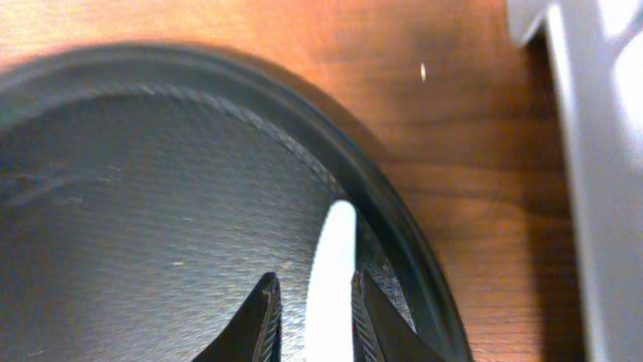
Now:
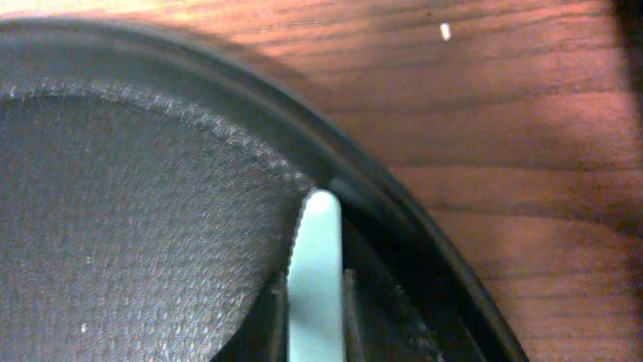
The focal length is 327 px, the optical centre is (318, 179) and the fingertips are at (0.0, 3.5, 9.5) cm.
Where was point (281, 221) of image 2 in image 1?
[321, 218]
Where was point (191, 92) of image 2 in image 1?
[273, 112]
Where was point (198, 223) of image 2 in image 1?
[268, 208]
